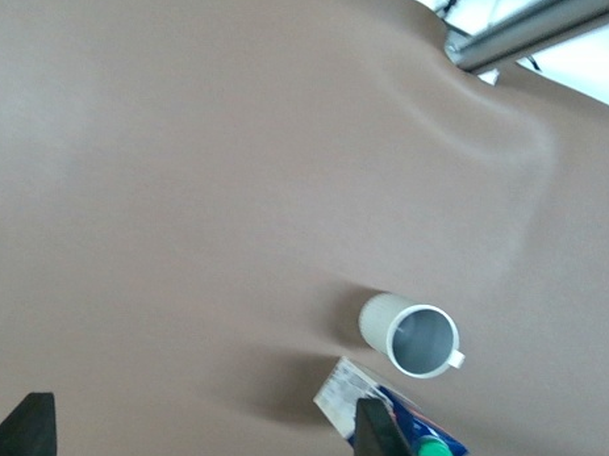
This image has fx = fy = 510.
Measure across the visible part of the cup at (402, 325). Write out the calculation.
Physical size ≈ 11.9 cm
Opposite edges: (372, 299), (451, 366)
Size in pixels = √((451 - 372)² + (366 - 299)²) = 104 px
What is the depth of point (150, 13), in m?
0.60
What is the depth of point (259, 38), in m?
0.62
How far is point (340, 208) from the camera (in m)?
0.65
